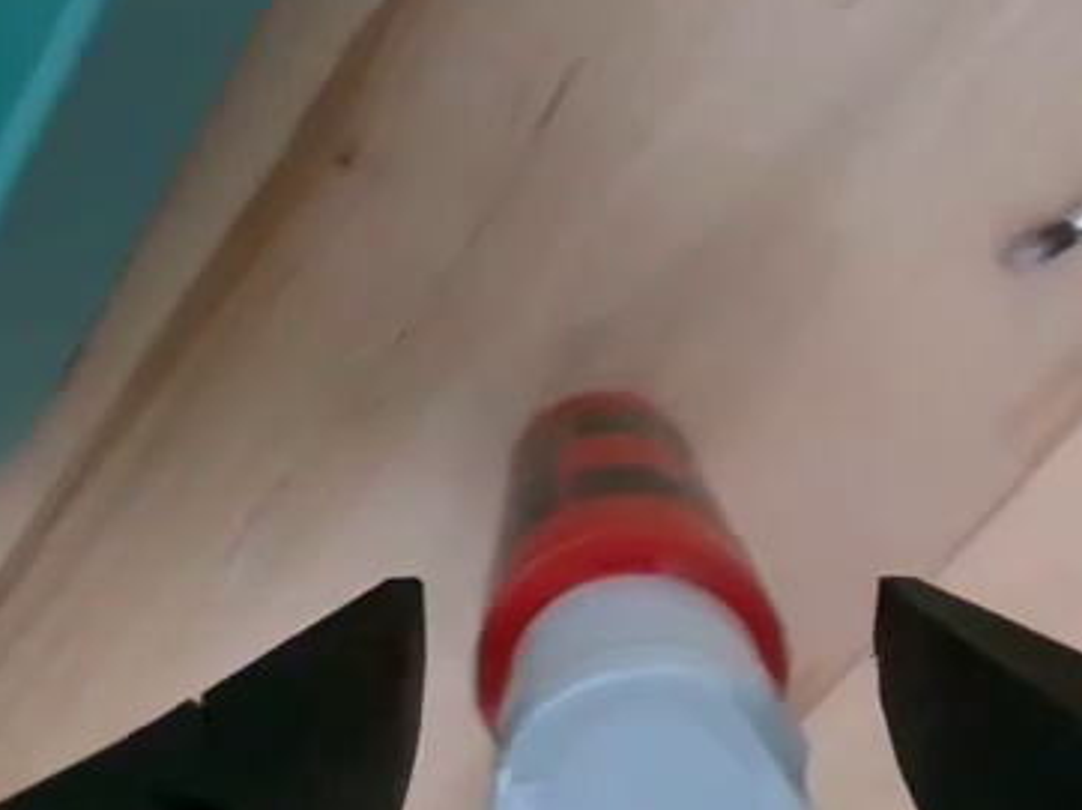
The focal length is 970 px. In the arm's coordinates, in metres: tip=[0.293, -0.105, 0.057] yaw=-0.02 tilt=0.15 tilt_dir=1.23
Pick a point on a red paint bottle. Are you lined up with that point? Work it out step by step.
Red paint bottle: pixel (629, 697)
Where the gripper would land: (656, 628)
Gap right in the picture ≈ -0.006 m
Gap up in the picture ≈ 0.007 m (measured parallel to the ground, though from here the point appears below the landing spot)
Picture right, in the arm's axes = (cos(yaw), sin(yaw)) = (cos(-0.02), sin(-0.02)) = (1.000, -0.020)
Picture up, in the arm's axes = (-sin(yaw), cos(yaw)) = (0.020, 1.000)
Move = gap right × picture right + gap up × picture up = -0.006 × (1.000, -0.020) + 0.007 × (0.020, 1.000) = (-0.006, 0.007) m
Target = tip + move = (0.293, -0.105) + (-0.006, 0.007) = (0.287, -0.098) m
Distance to move = √((-0.006)² + 0.007²) = 0.009 m
Lined up (within 0.02 m)? 0.009 < 0.02, so yes
